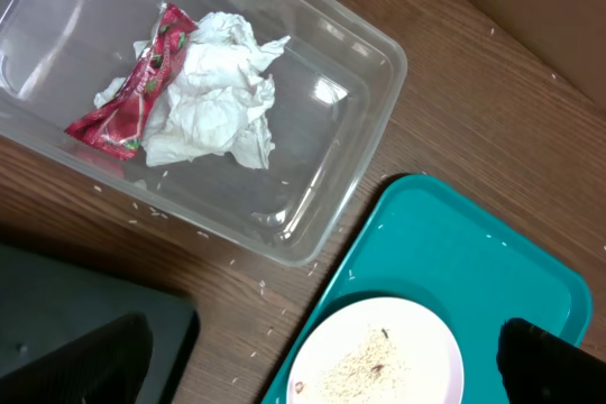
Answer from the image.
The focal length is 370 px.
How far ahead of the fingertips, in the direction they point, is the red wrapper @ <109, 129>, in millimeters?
Approximately 217 mm.
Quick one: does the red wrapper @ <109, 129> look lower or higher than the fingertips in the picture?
The red wrapper @ <109, 129> is higher in the picture.
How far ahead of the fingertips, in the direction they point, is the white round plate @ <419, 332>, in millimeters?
Approximately 214 mm.
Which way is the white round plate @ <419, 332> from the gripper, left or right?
I'm going with right.
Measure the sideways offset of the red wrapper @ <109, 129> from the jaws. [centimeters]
About 17.5 cm left, I think.
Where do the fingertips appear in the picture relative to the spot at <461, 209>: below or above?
The fingertips appear below the spot at <461, 209> in the picture.
